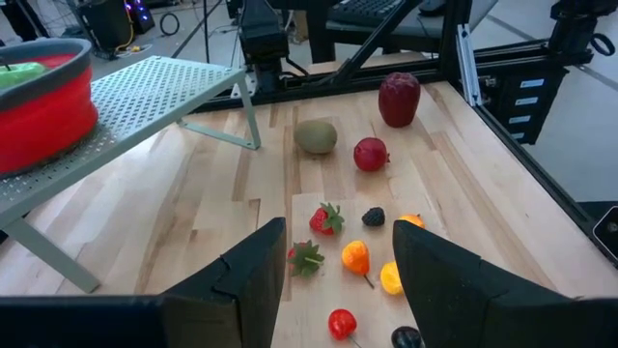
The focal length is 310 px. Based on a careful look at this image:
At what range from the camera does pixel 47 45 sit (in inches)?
14.11

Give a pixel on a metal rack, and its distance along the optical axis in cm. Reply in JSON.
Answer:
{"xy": [165, 82], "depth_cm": 43.6}

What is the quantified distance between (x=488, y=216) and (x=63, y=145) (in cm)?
45.9

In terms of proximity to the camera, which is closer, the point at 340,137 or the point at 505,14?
the point at 340,137

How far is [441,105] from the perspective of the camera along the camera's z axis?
56.4cm

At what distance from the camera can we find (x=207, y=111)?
651 mm

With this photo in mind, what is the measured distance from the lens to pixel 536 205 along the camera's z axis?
367mm

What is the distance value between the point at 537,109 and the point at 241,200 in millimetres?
656

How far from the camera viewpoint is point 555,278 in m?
0.30

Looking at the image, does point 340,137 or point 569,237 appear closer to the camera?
point 569,237

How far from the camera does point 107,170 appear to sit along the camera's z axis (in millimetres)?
530

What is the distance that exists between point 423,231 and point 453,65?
0.61 metres

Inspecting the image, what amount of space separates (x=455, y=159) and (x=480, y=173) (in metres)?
0.04

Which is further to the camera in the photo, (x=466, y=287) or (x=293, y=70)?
(x=293, y=70)

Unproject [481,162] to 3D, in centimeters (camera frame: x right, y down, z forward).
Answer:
(23.8, -2.0, 43.6)

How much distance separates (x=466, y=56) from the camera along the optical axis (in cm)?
56.1

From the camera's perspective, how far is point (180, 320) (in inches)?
1.49

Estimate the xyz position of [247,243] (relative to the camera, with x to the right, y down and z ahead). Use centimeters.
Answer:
(-1.7, 1.8, 8.4)
